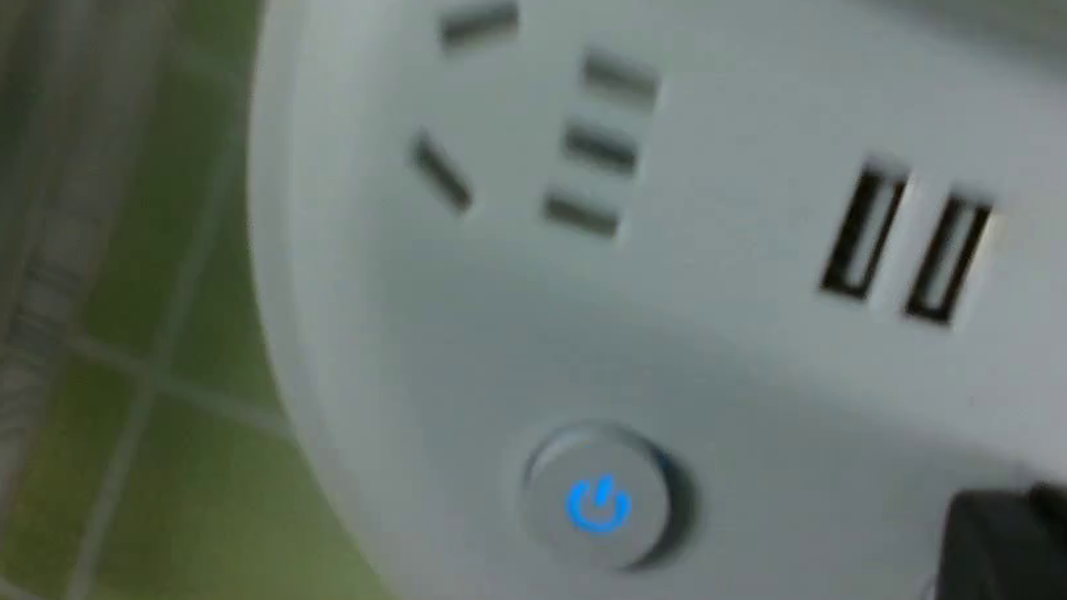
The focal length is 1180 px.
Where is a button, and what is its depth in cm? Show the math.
Position in the image: (595, 486)
Edge pixels: (523, 497), (670, 497)
Apparent size = 670 - 523 = 147 px
True size ~ 1.4 cm
Depth = focal length * true size / apparent size = 1180 * 1.4 / 147 = 11.2 cm
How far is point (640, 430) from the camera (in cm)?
11.7
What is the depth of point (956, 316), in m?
0.113
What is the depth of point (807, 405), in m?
0.115
